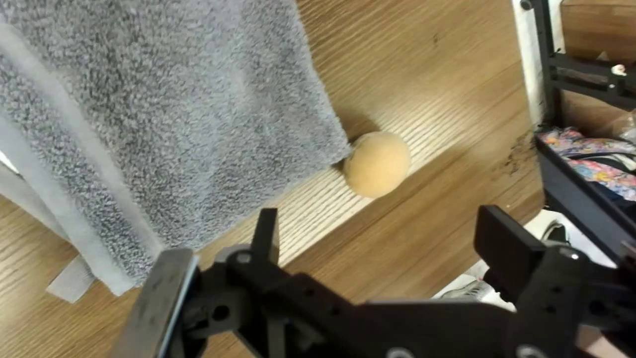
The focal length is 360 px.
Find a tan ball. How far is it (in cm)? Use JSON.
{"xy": [376, 165], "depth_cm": 25.3}
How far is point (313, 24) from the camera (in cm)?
21.9
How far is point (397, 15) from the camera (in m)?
0.237
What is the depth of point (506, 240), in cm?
14.1
